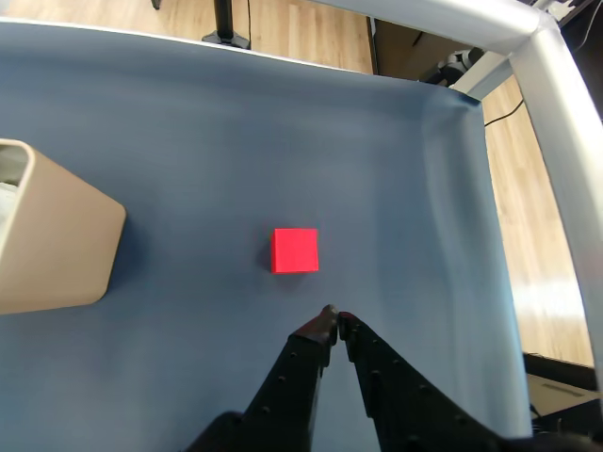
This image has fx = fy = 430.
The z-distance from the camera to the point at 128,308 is 213 millimetres.
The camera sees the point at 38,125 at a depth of 229 millimetres.
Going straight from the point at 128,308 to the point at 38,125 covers 131 millimetres.
